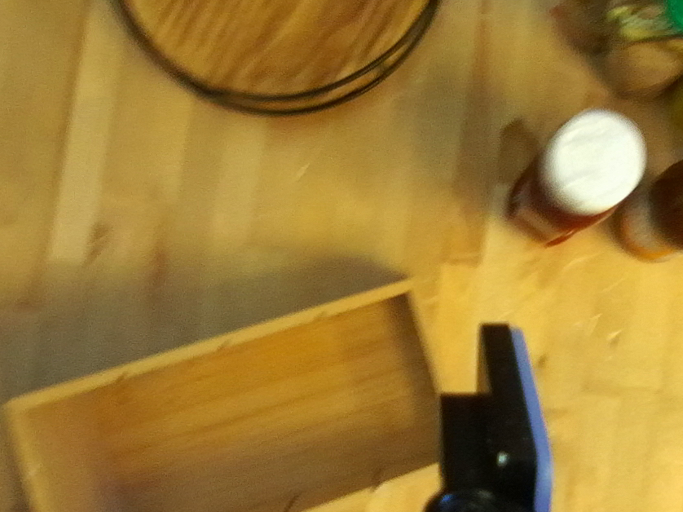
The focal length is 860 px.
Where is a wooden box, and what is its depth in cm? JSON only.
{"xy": [188, 449], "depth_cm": 60.7}
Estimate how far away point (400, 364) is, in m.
0.608
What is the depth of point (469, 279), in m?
0.617
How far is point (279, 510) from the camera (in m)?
0.562
